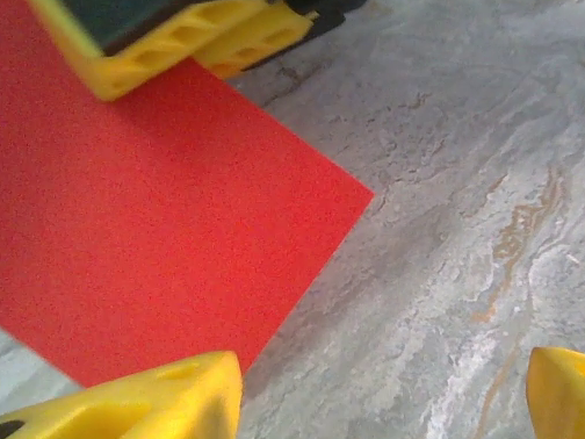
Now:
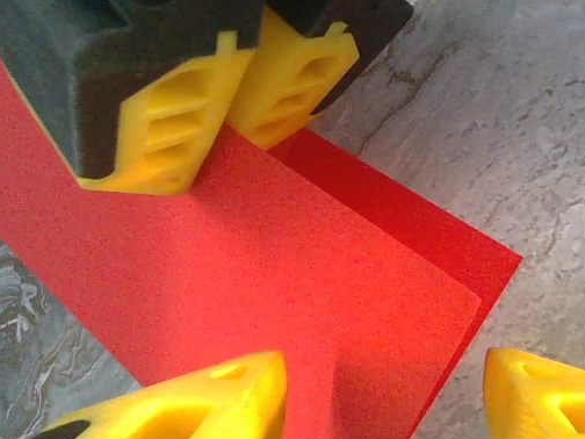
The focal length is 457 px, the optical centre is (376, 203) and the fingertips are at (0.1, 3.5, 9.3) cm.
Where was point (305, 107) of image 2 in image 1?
[244, 63]
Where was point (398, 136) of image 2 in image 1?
[281, 113]
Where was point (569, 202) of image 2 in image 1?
[395, 179]
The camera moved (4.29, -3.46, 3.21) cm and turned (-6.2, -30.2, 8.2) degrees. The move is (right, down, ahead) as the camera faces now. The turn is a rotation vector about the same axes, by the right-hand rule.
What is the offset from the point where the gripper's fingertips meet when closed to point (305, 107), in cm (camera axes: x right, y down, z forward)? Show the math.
Same point in image 1: (244, 63)
Lens distortion: small
Corrected for the turn = (244, 63) rotated by (6.2, 30.2, -8.2) degrees = (467, 13)
Parallax in x = 467 - 305 = 162 px
Pixels from centre = 467 - 376 = 91 px
Depth = (focal length * move right - pixels from centre * move ahead) / parallax = (457 * 4.29 - 91 * 3.21) / 162 = (1960.53 - 292.11) / 162 = 1668.42 / 162 = 10.3 cm
Right of the camera = (x - centre x) * depth / focal length = (305 - 376) * 10.3 / 457 = -1.6 cm
Down from the camera = (y - centre y) * depth / focal length = (107 - 203) * 10.3 / 457 = -2.2 cm
From the fingertips = (right, down, depth) - fingertips = (-1.6, -2.2, 10.3) - (0.1, 3.5, 9.3) = (-1.7, -5.7, 1.0) cm
Would the fingertips close on that exact spot? no
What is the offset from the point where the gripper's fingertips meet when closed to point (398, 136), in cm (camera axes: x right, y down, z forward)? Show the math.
Same point in image 1: (281, 113)
Lens distortion: small
Corrected for the turn = (281, 113) rotated by (6.2, 30.2, -8.2) degrees = (512, 54)
Parallax in x = 512 - 398 = 114 px
Pixels from centre = 512 - 376 = 136 px
Depth = (focal length * move right - pixels from centre * move ahead) / parallax = (457 * 4.29 - 136 * 3.21) / 114 = (1960.53 - 436.56) / 114 = 1523.97 / 114 = 13.4 cm
Right of the camera = (x - centre x) * depth / focal length = (398 - 376) * 13.4 / 457 = 0.6 cm
Down from the camera = (y - centre y) * depth / focal length = (136 - 203) * 13.4 / 457 = -2.0 cm
From the fingertips = (right, down, depth) - fingertips = (0.6, -2.0, 13.4) - (0.1, 3.5, 9.3) = (0.5, -5.5, 4.1) cm
Would the fingertips close on that exact spot? no
